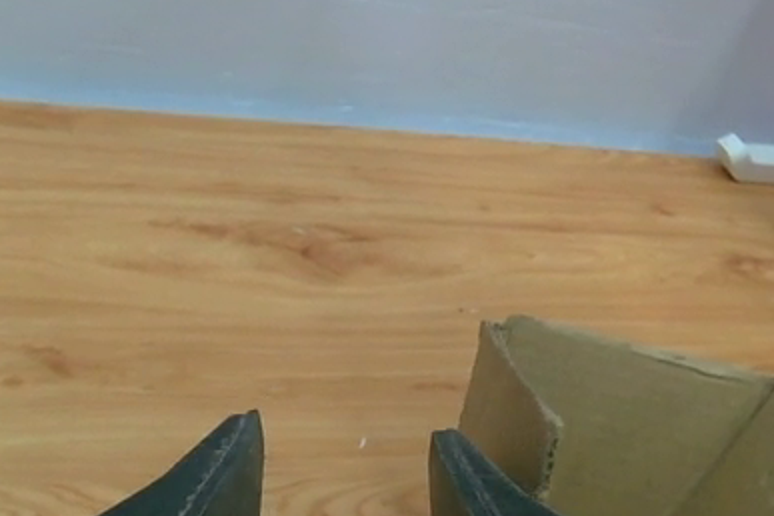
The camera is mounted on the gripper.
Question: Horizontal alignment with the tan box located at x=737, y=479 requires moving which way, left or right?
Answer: right

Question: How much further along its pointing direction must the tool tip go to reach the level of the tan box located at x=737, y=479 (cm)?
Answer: 0.9

